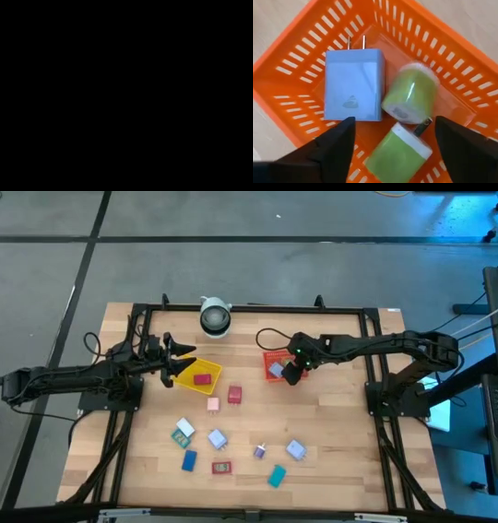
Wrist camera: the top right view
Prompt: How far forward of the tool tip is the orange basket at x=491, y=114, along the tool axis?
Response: 2 cm

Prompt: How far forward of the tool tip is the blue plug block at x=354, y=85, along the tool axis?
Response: 3 cm

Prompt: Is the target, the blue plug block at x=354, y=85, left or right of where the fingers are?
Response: Left

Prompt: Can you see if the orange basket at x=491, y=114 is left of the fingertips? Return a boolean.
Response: False

